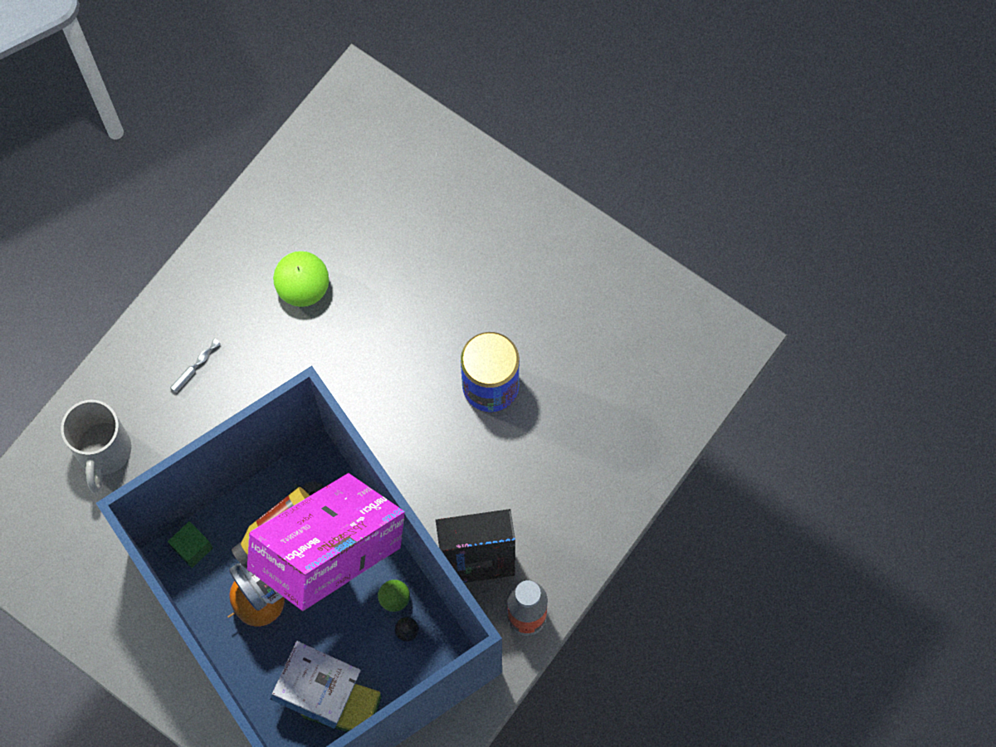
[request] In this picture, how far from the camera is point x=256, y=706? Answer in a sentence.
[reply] That's 2.48 m.
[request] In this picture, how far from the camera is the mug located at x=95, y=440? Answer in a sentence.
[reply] That's 2.59 m.
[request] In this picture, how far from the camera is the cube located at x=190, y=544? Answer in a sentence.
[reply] That's 2.51 m.
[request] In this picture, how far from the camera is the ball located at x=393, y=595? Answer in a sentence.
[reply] That's 2.49 m.
